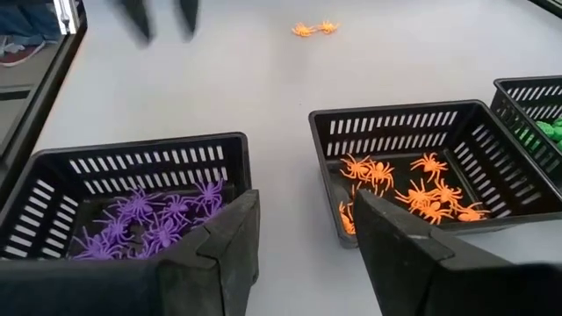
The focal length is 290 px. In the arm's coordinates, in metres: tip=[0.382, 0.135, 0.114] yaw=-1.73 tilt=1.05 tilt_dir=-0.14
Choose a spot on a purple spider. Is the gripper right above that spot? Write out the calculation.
Purple spider: at (116, 231)
Where the gripper would land: (301, 292)
Gap right in the image: about -0.142 m
Gap up in the image: about 0.041 m
Image right, in the arm's axes = (cos(yaw), sin(yaw)) = (cos(-1.73), sin(-1.73)) = (-0.159, -0.987)
Image up, in the arm's axes = (-sin(yaw), cos(yaw)) = (0.987, -0.159)
Move = gap right * image right + gap up * image up = -0.142 * (-0.159, -0.987) + 0.041 * (0.987, -0.159) = (0.063, 0.134) m
Target = tip + move = (0.382, 0.135) + (0.063, 0.134) = (0.445, 0.269) m
Length of the move = sqrt(0.063^2 + 0.134^2) = 0.148 m
Lined up (within 0.02 m)? 0.148 >= 0.02, so no
